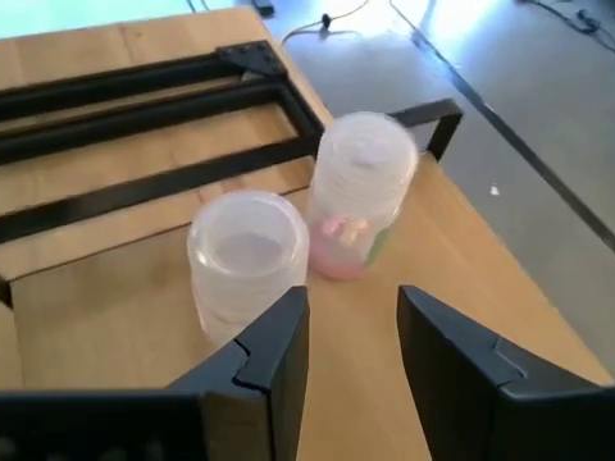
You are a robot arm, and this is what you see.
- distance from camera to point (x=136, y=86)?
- 414 millimeters
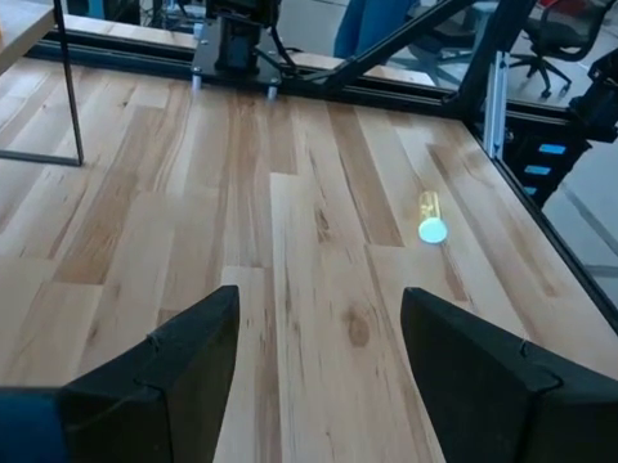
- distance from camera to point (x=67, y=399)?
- 34 millimeters
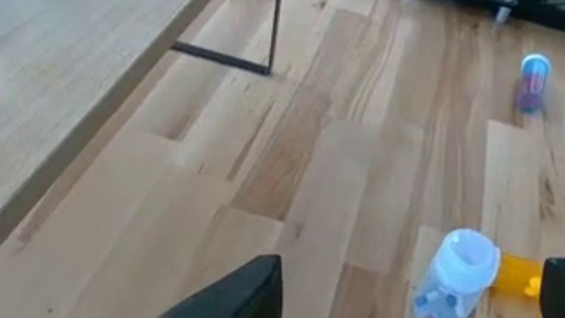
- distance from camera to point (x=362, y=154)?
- 433 millimeters
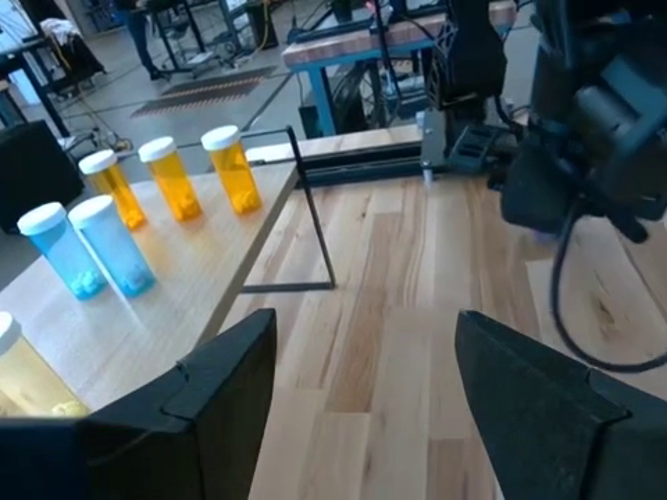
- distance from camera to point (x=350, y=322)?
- 434 millimeters
